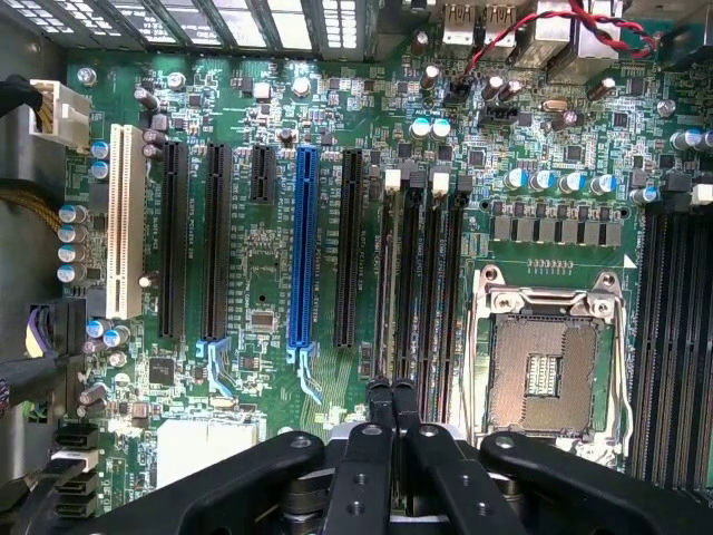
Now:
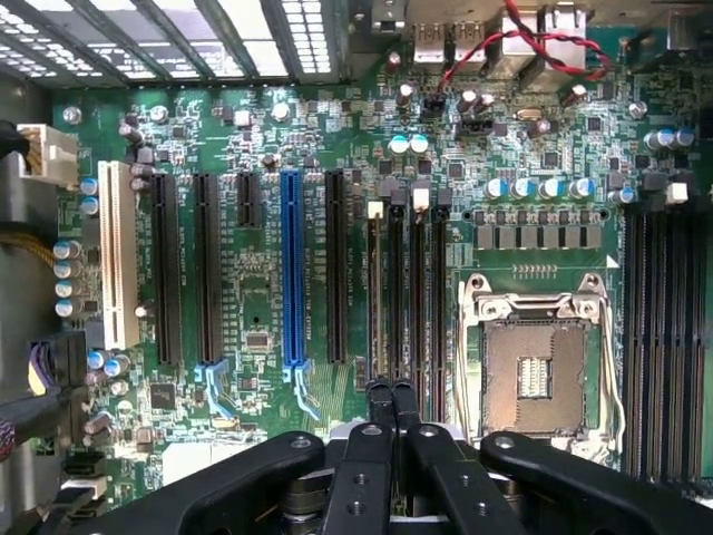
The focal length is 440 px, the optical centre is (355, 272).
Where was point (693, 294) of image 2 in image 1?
[710, 300]
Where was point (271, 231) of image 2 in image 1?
[283, 208]
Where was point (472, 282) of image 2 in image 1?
[486, 273]
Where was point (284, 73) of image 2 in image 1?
[308, 46]
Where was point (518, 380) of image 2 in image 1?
[526, 377]
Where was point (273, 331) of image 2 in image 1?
[279, 311]
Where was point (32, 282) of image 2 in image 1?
[35, 245]
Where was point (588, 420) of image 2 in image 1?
[595, 422]
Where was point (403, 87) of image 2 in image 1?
[429, 68]
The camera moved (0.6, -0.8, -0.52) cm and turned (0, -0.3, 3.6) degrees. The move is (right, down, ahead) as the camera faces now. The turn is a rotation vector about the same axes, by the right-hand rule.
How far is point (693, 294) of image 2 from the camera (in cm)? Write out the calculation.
Match in image 1: (710, 300)
Lens distortion: small
Corrected for the turn = (710, 300) rotated by (0, 0.3, -3.6) degrees = (715, 278)
Parallax in x = 715 - 693 = 22 px
Pixels from centre = 715 - 355 = 360 px
Depth = (focal length * move right - pixels from centre * move ahead) / parallax = (440 * 0.6 - 360 * (-0.52)) / 22 = (264 - (-187.2)) / 22 = 451.2 / 22 = 20.5 cm
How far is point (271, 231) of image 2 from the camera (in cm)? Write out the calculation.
Match in image 1: (283, 208)
Lens distortion: small
Corrected for the turn = (283, 208) rotated by (0, 0.3, -3.6) degrees = (281, 213)
Parallax in y = 213 - 231 = -18 px
Pixels from centre = 213 - 272 = -59 px
Depth = (focal length * move down - pixels from centre * move ahead) / parallax = (440 * (-0.8) - (-59) * (-0.52)) / (-18) = (-352 - 30.68) / (-18) = -382.68 / (-18) = 21.3 cm
